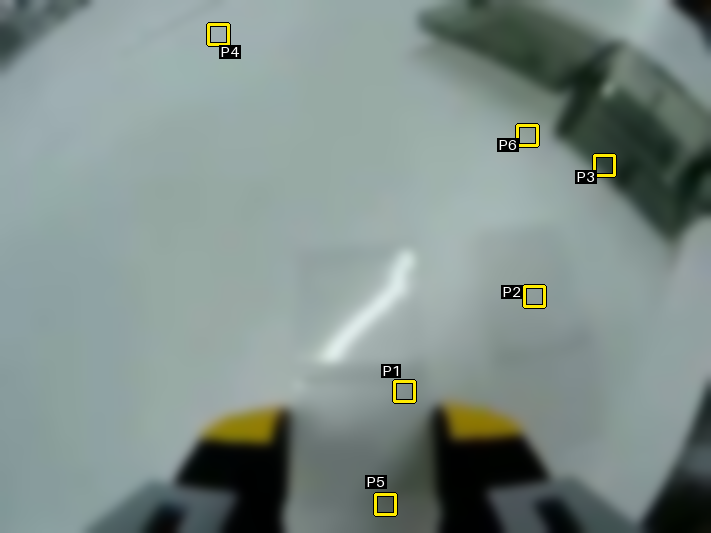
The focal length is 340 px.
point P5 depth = 10.5 cm
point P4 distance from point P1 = 31.6 cm
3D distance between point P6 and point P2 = 10.4 cm
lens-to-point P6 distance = 17.5 cm
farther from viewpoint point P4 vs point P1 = point P4
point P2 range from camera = 13.6 cm
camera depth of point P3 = 15.7 cm
